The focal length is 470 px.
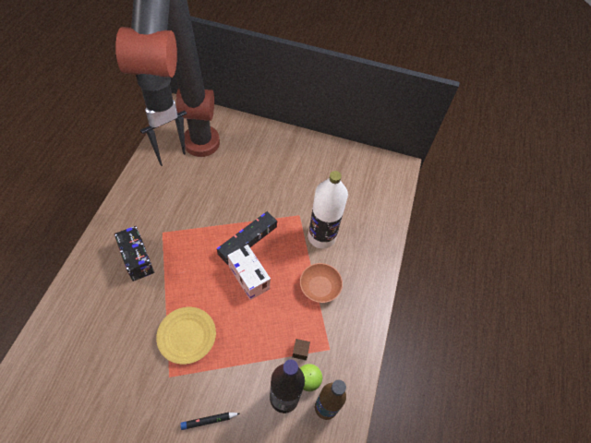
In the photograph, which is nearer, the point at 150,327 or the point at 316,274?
the point at 150,327

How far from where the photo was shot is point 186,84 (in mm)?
1319

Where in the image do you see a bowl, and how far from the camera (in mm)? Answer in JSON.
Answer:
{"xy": [320, 282], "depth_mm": 1367}

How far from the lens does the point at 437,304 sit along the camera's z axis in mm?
2298

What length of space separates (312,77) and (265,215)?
46.8 centimetres

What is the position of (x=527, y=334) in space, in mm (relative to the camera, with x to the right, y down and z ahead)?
(1115, 543, 2244)

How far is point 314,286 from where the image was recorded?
53.51 inches

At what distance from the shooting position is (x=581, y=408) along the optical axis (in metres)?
2.077

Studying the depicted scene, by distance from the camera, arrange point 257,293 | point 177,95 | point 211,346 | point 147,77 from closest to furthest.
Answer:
1. point 147,77
2. point 211,346
3. point 257,293
4. point 177,95

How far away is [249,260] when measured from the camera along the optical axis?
131.2 centimetres

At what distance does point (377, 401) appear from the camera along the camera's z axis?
80.29 inches

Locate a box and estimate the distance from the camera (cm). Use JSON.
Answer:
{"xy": [248, 272], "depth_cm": 129.2}

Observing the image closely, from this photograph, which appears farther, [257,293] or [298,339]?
[257,293]

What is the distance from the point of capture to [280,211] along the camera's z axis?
1.493m

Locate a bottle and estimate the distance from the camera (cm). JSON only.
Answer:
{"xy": [327, 211], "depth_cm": 125.7}

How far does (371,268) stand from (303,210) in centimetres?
28.4

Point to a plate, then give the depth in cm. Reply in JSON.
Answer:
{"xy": [186, 335], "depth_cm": 126.0}

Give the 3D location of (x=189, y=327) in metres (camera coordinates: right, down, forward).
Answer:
(-0.288, 0.288, 1.273)

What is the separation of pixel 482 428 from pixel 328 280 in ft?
3.903

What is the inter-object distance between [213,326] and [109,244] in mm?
419

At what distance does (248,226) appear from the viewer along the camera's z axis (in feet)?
4.623
